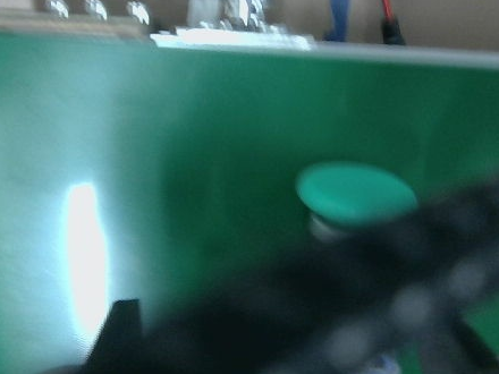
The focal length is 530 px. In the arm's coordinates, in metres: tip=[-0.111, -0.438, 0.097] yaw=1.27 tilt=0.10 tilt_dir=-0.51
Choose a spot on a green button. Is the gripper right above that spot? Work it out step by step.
Green button: pixel (348, 193)
Going straight down, the gripper lands at: (270, 259)
Gap right in the picture ≈ 0.027 m
Gap up in the picture ≈ 0.029 m
Picture right, in the arm's axes = (cos(yaw), sin(yaw)) = (cos(1.27), sin(1.27)) = (0.296, 0.955)
Picture up, in the arm's axes = (-sin(yaw), cos(yaw)) = (-0.955, 0.296)
Move = gap right · picture right + gap up · picture up = 0.027 · (0.296, 0.955) + 0.029 · (-0.955, 0.296) = (-0.020, 0.034) m
New position = tip + move = (-0.111, -0.438) + (-0.020, 0.034) = (-0.131, -0.404) m
Distance to move = √((-0.020)² + 0.034²) = 0.039 m
Lined up (within 0.02 m)? 0.039 ≥ 0.02, so no
